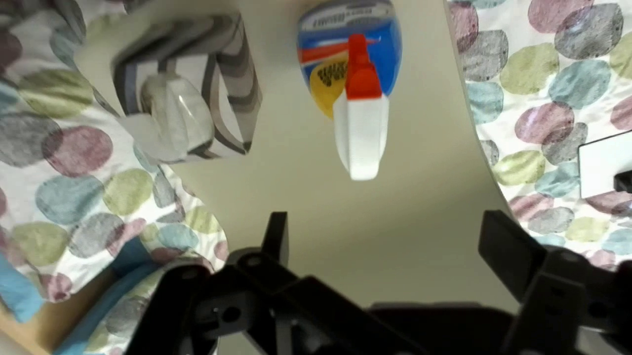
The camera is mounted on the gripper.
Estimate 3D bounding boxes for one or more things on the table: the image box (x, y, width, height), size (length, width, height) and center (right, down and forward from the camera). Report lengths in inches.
- tissue box: [114, 14, 148, 149]; [4.8, 3.9, 6.2]; [-4.8, -4.2, 15.9] in

